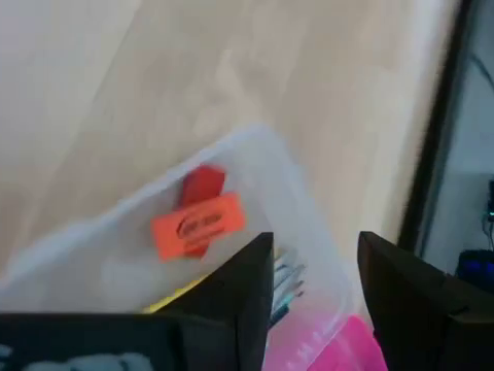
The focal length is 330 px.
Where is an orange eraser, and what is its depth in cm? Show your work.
Location: (184, 230)
Edges: (154, 241), (242, 210)
Span in the image = sqrt((242 - 154)**2 + (241 - 210)**2) = 93 px
Physical span ~ 4.7 cm
Distance = focal length * physical span / span in the image = 330 * 4.7 / 93 = 16.7 cm
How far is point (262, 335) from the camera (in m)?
0.08
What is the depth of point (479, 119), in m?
2.26
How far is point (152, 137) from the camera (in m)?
0.17
